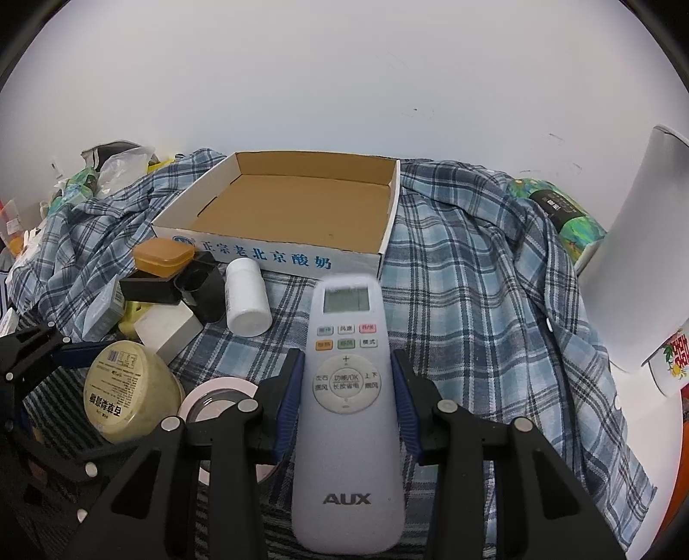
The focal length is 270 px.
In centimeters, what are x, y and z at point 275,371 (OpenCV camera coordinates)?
(-4.6, 5.7, 17.0)

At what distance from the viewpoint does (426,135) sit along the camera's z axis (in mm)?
354

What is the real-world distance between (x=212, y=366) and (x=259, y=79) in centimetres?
41.9

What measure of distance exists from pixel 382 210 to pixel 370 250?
0.232 feet

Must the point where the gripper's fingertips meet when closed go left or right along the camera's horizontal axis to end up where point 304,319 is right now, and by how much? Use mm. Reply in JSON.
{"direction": "left", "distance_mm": 30}

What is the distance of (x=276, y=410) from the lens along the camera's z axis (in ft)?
0.256

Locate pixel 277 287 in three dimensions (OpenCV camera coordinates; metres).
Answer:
(-0.055, 0.000, 0.220)

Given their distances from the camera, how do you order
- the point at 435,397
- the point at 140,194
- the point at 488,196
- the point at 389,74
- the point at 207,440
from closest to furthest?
the point at 207,440, the point at 435,397, the point at 488,196, the point at 389,74, the point at 140,194

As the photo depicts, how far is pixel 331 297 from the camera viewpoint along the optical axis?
0.433 feet

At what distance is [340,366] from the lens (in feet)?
0.361

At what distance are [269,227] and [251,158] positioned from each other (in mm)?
147

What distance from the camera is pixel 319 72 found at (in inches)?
11.80

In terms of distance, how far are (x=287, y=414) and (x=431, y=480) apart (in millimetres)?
105

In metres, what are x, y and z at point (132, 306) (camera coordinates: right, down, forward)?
(-0.204, 0.018, 0.196)

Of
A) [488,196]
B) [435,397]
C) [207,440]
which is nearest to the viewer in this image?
[207,440]

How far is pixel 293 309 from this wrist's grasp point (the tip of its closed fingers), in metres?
0.087

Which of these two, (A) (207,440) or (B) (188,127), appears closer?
(A) (207,440)

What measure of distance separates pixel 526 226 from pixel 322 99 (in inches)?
13.37

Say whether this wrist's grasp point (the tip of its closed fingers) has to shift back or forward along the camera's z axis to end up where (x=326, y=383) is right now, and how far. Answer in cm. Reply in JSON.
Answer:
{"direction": "back", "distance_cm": 2.3}

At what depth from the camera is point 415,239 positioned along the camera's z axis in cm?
25.8

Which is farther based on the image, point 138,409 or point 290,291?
point 290,291

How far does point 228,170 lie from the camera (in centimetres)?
32.6

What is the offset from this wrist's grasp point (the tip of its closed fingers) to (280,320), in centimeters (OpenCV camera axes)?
(-4.9, -1.2, 6.8)

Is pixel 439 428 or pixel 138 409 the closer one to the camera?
pixel 439 428

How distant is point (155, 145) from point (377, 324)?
1.993 ft

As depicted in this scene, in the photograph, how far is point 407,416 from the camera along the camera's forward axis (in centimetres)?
8.4

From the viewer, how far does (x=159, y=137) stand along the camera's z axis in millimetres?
392
